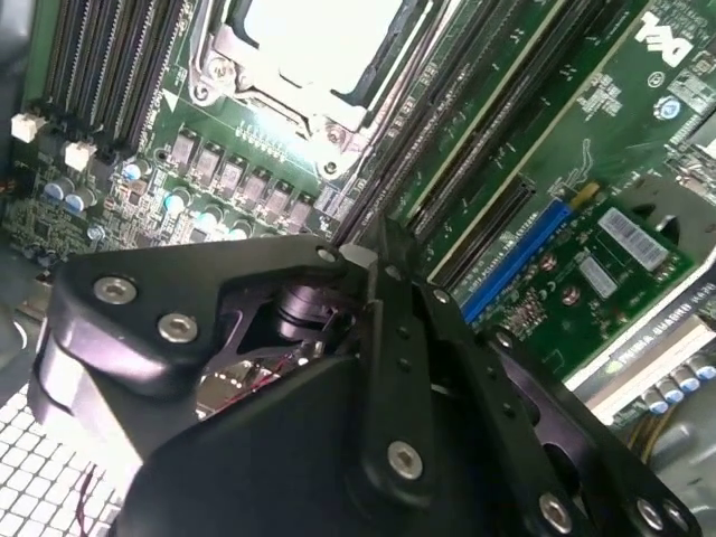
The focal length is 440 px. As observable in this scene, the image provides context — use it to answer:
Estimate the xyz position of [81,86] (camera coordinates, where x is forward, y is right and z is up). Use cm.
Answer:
(16.5, -10.4, 6.8)

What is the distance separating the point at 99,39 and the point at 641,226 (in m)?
0.193

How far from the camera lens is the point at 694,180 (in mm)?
168

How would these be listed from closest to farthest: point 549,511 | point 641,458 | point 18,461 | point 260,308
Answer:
1. point 549,511
2. point 260,308
3. point 641,458
4. point 18,461

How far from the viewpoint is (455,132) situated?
0.166 metres

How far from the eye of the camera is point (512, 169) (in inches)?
6.27

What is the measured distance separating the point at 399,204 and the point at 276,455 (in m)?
0.134

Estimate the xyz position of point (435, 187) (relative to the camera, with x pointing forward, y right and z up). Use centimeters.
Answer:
(17.7, 3.2, 3.1)

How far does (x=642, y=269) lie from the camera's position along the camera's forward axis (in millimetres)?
125

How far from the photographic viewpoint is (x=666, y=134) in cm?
16.2

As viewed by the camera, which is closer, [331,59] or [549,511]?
[549,511]

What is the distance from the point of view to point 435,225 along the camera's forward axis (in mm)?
185

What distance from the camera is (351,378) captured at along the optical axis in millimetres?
83

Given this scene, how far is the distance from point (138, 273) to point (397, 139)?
0.117m

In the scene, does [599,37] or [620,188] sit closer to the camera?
[599,37]

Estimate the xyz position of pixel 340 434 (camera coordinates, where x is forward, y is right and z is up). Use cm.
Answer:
(7.0, -0.2, -2.7)

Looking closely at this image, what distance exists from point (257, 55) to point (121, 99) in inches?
2.29

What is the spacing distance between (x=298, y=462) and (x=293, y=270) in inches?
1.94

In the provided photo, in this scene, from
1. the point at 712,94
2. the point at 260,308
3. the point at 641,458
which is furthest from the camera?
the point at 641,458

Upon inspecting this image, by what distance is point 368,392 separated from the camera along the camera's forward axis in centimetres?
7.3

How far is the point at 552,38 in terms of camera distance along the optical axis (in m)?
0.147

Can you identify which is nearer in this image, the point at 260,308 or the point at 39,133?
the point at 260,308

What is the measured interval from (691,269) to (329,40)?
0.419ft
